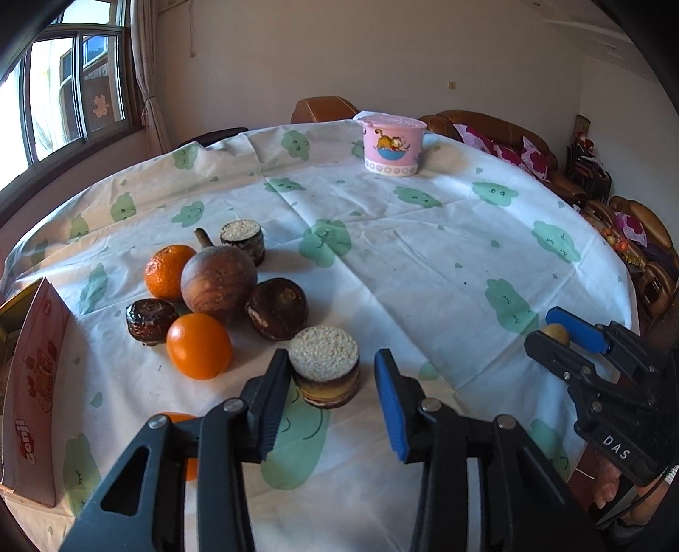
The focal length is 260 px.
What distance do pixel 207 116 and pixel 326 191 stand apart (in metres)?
2.35

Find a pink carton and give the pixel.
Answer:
[34, 382]

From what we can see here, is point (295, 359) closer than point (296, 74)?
Yes

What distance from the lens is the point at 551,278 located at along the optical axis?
0.622ft

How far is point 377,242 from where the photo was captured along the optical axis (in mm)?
219

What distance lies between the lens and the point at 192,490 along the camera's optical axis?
8.2 centimetres

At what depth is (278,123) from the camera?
1981 mm

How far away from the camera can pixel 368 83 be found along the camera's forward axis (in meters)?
1.81

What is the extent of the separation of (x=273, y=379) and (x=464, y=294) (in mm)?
149

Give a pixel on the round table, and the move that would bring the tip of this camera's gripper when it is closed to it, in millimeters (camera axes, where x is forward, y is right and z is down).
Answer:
(425, 255), offset (78, 79, -64)

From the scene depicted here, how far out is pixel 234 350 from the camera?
0.14m

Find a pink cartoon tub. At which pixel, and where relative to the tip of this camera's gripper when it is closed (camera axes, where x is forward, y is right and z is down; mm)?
(393, 145), offset (183, 85, -237)

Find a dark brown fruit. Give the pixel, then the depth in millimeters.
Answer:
(277,308), 140 millimeters

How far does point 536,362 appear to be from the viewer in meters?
0.13

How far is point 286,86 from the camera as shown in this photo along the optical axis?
68.62 inches

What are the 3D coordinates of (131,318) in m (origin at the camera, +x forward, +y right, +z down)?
(0.125, -0.125, 0.017)

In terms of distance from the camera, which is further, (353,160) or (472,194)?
(353,160)

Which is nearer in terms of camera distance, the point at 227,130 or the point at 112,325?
the point at 112,325

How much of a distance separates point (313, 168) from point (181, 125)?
235.7cm

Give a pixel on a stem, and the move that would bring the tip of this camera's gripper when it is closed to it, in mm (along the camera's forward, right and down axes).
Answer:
(203,238), offset (22, -83, -68)

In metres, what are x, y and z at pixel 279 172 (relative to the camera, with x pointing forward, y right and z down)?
(0.352, -0.078, -0.175)

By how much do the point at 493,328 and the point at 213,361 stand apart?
0.17 m
